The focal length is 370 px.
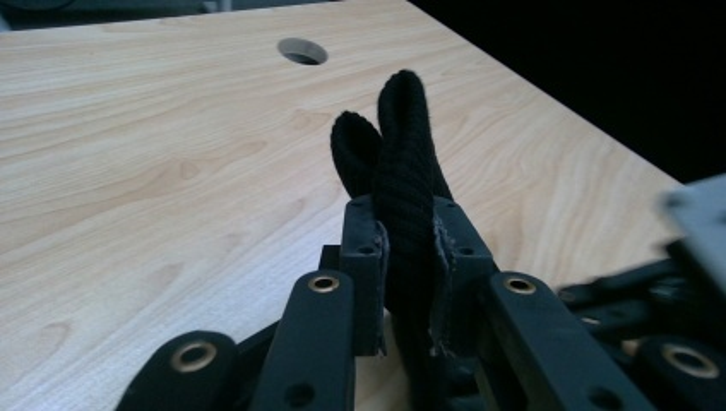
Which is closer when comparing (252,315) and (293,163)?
(252,315)

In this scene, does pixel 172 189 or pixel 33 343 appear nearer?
pixel 33 343

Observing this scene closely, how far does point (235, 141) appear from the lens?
261 mm

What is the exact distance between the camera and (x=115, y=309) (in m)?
0.17

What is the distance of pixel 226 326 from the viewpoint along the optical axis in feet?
0.59

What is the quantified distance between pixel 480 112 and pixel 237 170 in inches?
10.27

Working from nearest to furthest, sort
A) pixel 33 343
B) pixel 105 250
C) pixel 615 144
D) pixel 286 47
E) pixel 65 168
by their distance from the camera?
pixel 33 343 < pixel 105 250 < pixel 65 168 < pixel 286 47 < pixel 615 144

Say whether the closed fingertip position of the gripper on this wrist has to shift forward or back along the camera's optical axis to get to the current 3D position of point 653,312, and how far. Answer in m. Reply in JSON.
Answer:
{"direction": "forward", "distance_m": 0.039}

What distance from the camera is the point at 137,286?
18.0 centimetres

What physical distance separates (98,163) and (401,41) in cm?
35.0

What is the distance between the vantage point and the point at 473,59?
473 mm

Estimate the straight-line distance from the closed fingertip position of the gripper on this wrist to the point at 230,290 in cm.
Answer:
11.7

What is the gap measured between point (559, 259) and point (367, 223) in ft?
0.77

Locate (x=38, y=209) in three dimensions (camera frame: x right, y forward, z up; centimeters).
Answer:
(-16.8, 19.1, -0.2)

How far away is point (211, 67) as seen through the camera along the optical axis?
30.8 cm

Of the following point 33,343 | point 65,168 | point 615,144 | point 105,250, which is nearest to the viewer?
point 33,343

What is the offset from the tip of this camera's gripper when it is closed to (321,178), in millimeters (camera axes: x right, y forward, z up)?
(-39, 147, 26)

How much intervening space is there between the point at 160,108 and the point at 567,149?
380 millimetres

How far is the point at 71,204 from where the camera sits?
19.7cm

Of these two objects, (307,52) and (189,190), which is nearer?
(189,190)

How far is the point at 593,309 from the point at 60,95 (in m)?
0.34

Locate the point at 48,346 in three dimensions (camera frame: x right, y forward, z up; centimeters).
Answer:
(-13.2, 15.5, -5.9)

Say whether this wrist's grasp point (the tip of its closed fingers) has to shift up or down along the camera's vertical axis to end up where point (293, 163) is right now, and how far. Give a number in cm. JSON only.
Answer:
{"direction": "up", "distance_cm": 3.8}

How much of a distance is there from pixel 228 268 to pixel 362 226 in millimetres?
133

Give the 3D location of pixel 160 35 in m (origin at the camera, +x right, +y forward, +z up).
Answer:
(-0.175, 0.317, 0.147)

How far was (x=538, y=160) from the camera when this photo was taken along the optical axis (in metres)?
0.36

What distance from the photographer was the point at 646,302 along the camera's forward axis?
0.16m
